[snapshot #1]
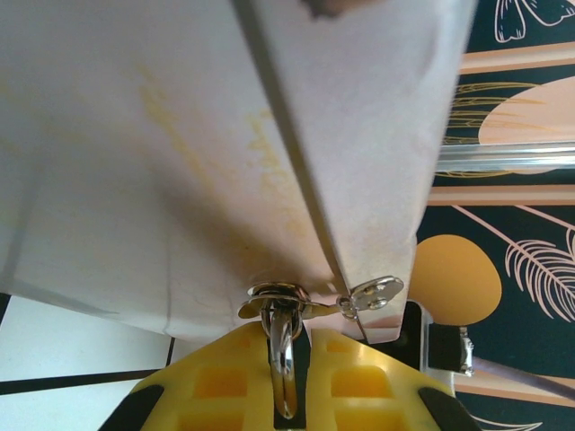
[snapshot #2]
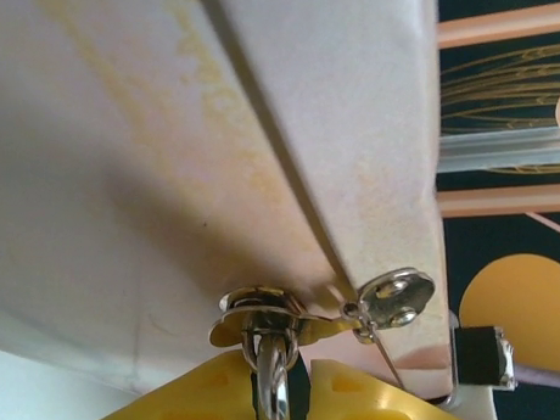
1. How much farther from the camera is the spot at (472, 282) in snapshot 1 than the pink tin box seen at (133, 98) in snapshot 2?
62.6 cm
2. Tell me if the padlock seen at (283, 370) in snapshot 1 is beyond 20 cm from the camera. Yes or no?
no
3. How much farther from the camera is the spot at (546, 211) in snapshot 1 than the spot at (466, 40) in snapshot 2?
11.7 cm
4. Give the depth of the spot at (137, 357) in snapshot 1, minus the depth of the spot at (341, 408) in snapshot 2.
9.6 cm
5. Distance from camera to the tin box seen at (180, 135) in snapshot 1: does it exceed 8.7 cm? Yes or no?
no
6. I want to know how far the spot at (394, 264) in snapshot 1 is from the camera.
6.6 cm
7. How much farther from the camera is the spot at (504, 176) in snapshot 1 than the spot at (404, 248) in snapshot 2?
65.6 cm
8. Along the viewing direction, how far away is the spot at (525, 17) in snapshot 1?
45.0 cm
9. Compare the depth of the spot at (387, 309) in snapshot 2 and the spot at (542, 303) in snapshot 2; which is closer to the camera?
the spot at (387, 309) in snapshot 2
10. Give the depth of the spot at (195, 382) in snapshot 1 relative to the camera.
6.8 cm
